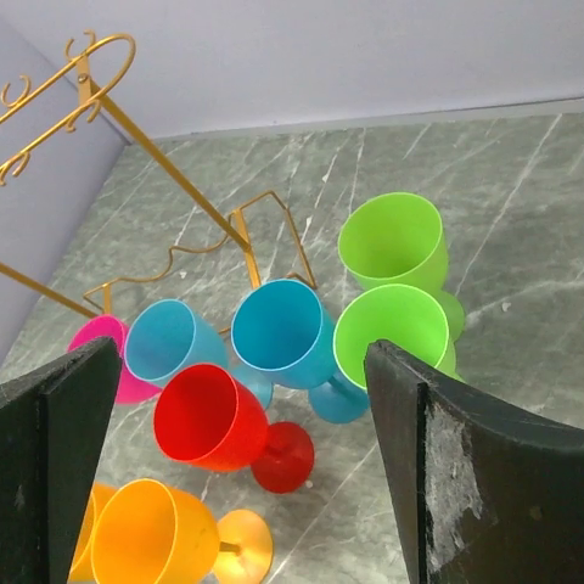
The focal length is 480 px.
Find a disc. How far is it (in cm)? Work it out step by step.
Location: (281, 469)
Edges: (270, 491), (300, 427)
Size in pixels = √((300 - 270)² + (491 - 427)²) = 71 px
Physical size ≈ 7.2 cm
Distance from the camera = focal length × physical size / size in pixels = 480 × 7.2 / 71 = 48.7 cm
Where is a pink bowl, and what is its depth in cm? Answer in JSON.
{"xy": [133, 389], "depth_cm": 49.1}
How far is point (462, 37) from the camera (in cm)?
54.2
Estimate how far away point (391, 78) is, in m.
0.634
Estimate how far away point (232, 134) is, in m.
0.832
